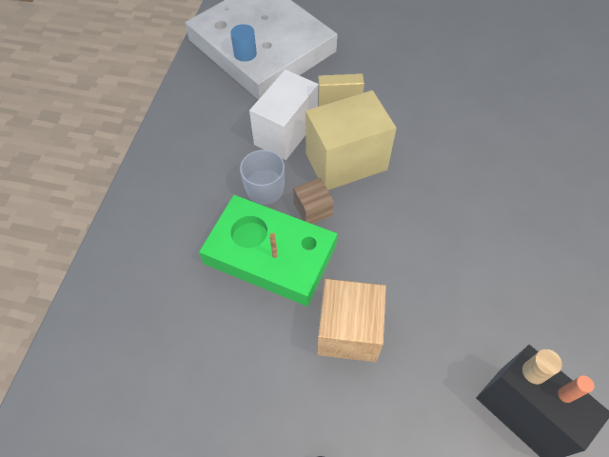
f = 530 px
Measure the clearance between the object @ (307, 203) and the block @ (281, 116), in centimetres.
5.8
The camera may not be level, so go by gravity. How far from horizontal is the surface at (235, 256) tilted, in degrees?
0
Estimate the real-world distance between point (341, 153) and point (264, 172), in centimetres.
9.7
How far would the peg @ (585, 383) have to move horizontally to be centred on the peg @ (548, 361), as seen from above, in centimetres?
2.6
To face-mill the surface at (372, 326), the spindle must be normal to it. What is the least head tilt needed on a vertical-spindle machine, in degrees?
0
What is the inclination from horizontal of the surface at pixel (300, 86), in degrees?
0
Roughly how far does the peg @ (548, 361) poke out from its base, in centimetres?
2.8
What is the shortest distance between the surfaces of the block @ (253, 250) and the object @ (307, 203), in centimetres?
0.8
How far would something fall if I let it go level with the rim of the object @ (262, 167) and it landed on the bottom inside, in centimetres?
3.2
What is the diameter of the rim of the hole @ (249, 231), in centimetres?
3.7
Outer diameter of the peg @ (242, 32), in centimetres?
2.8
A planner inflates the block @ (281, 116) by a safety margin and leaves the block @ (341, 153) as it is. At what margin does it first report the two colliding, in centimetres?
1.4
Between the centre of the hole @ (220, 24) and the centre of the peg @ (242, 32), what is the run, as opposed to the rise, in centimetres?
6.3
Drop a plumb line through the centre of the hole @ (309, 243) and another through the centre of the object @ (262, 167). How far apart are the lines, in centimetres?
9.5
